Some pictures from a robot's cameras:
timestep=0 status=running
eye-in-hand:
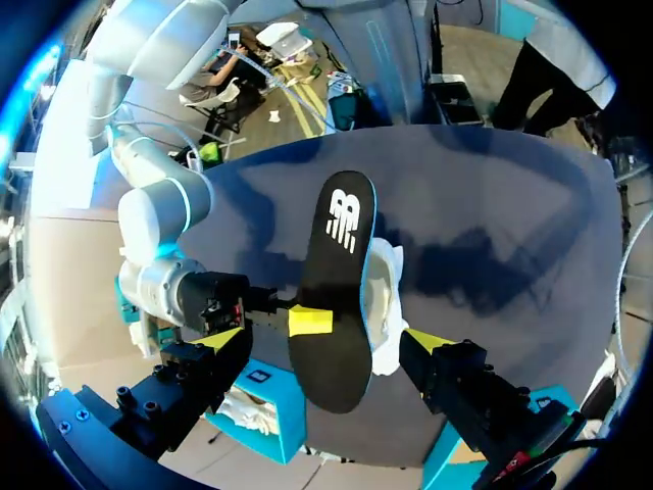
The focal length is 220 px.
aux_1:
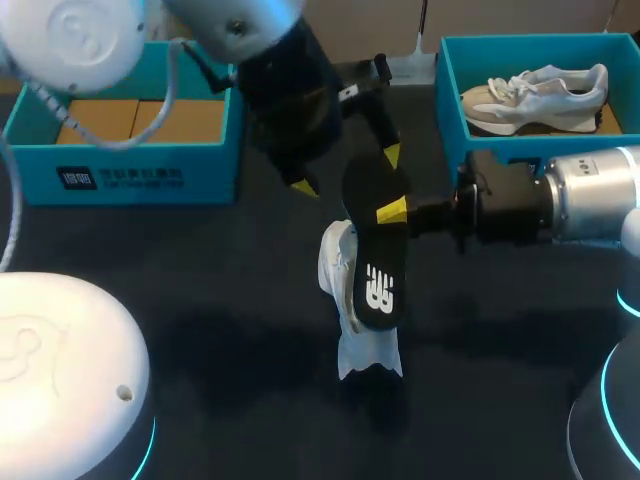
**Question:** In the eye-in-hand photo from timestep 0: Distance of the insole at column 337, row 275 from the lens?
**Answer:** 19.4 centimetres.

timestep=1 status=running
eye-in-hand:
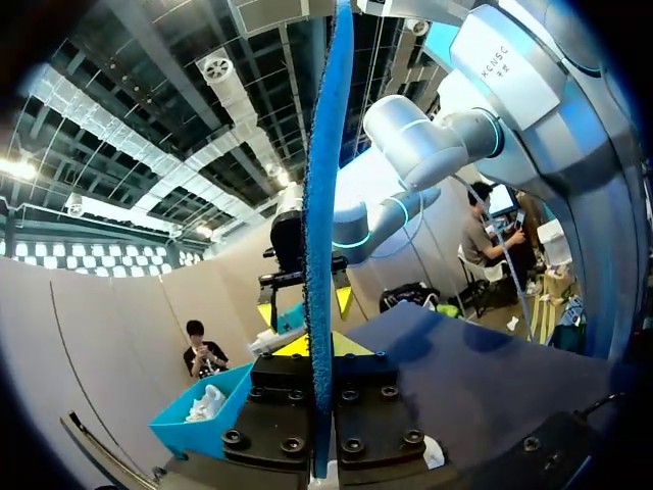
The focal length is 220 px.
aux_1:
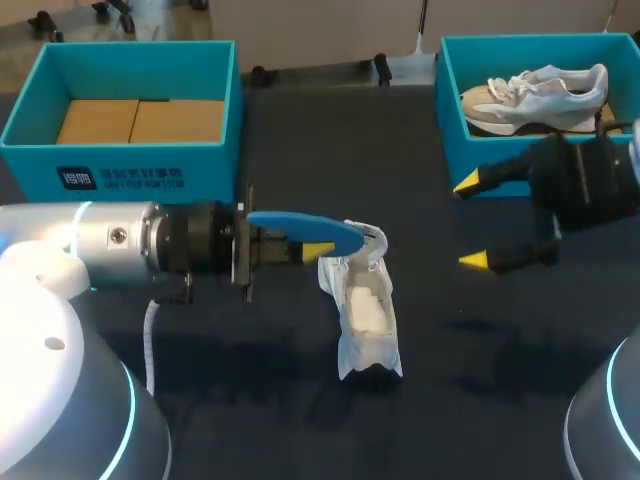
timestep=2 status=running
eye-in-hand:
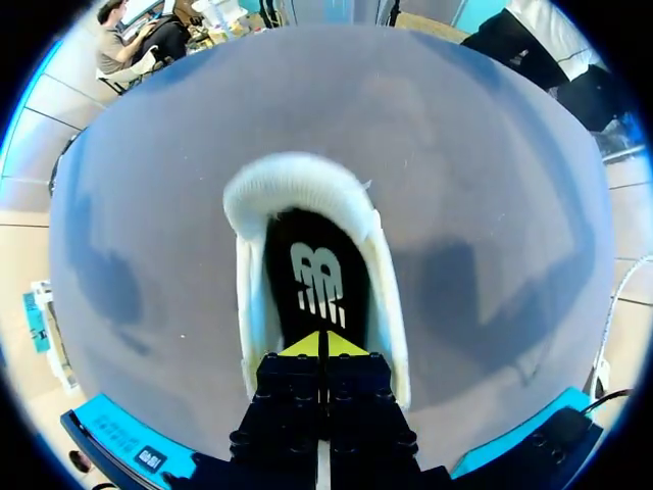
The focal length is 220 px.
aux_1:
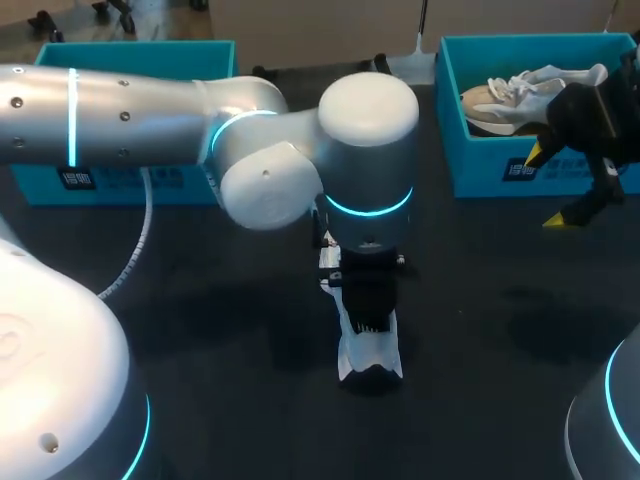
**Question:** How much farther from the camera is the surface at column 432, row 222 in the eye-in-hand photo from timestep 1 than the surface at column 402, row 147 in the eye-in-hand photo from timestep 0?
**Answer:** 160.4 centimetres.

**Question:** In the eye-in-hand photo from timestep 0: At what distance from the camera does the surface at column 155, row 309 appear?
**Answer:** 22.0 centimetres.

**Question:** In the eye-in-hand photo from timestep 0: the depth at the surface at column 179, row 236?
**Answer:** 28.9 centimetres.

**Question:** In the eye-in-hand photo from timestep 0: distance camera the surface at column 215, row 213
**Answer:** 67.5 centimetres.

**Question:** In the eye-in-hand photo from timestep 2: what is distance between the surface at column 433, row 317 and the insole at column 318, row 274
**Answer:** 12.3 centimetres.

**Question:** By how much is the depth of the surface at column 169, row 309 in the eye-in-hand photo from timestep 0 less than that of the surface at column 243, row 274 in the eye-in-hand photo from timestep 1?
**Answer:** 232.2 centimetres.

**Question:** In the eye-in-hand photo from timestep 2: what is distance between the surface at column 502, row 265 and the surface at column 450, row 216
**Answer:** 8.4 centimetres.

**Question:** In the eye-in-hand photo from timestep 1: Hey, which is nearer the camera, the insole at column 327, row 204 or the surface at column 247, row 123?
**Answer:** The insole at column 327, row 204.

